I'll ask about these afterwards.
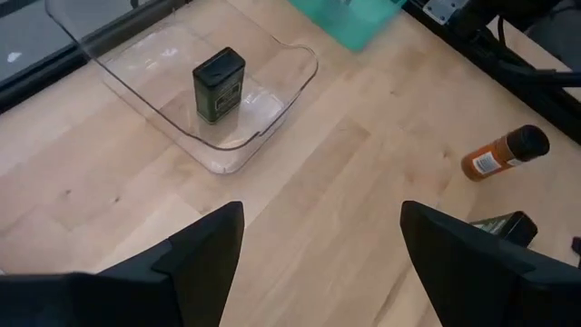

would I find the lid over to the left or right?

right

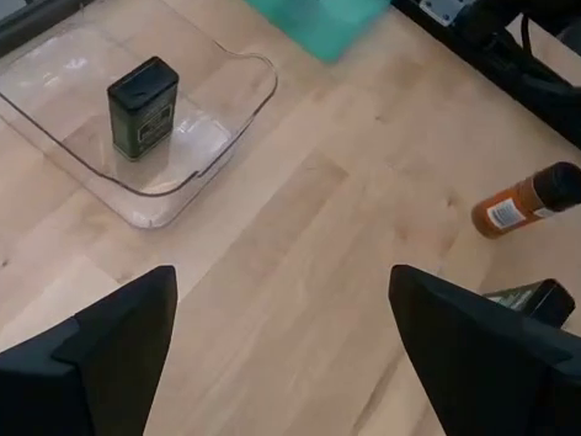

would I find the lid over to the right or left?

right

